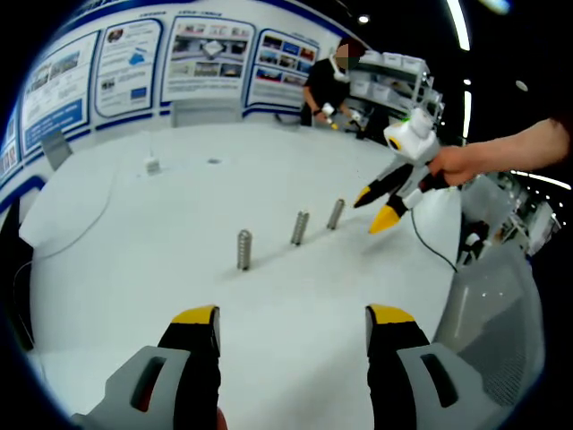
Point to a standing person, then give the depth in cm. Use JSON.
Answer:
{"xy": [327, 85], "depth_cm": 122.4}

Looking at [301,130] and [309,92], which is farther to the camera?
[309,92]

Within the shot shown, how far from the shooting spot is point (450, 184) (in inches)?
9.25

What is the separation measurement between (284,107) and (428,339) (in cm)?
270.2

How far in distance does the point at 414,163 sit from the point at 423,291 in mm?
204

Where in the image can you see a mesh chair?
(501,313)

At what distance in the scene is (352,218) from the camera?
370 mm

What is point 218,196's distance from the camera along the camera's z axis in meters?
0.340

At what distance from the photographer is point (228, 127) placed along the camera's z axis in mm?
853

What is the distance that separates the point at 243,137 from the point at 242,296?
68.6 cm

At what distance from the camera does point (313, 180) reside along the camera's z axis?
479mm

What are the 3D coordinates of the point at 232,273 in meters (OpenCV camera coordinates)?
(-0.069, 0.066, 0.217)

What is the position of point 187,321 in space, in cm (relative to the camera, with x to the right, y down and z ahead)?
(-5.3, 5.2, 7.7)

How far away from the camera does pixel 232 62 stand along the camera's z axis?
1487 mm

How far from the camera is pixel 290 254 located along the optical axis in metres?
0.261

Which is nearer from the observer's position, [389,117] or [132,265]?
[132,265]

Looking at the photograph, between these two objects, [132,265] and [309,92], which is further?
[309,92]

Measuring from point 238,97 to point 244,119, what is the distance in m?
0.312

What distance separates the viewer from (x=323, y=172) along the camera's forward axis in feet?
1.783
